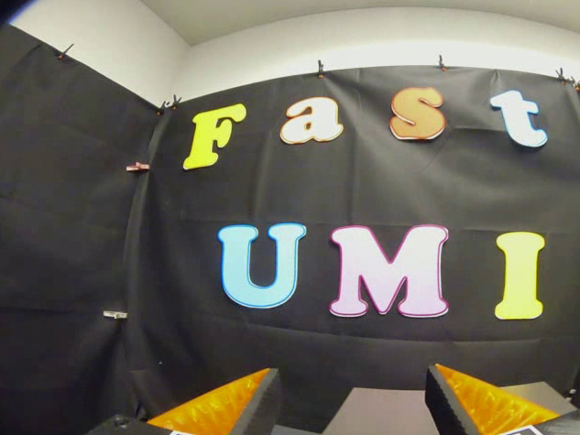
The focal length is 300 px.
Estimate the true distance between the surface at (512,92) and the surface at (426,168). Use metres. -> 0.525 m.
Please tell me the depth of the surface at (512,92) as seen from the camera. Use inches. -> 30.8 in.
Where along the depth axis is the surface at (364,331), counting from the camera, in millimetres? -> 792 mm.
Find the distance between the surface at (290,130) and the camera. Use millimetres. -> 1086 mm.
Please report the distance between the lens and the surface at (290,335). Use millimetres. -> 873 mm.
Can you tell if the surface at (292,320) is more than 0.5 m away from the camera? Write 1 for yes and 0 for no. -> 1
